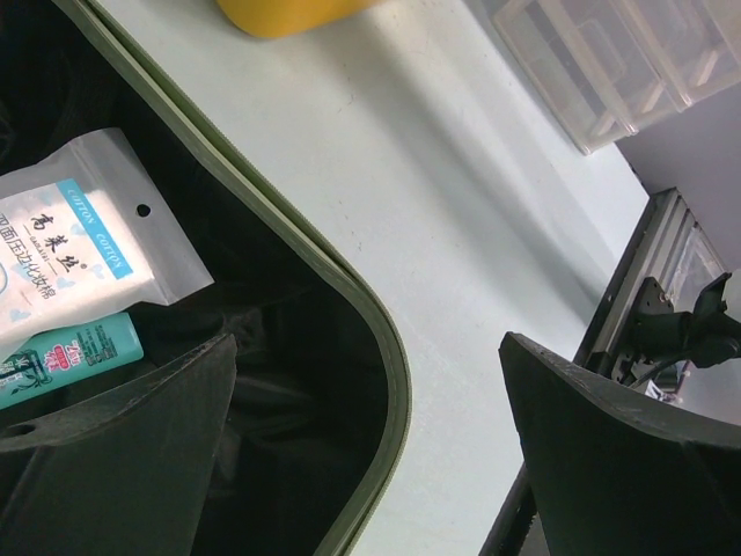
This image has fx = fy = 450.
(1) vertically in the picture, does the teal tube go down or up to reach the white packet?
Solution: up
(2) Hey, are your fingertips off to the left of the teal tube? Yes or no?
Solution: no
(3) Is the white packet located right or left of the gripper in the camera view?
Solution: left
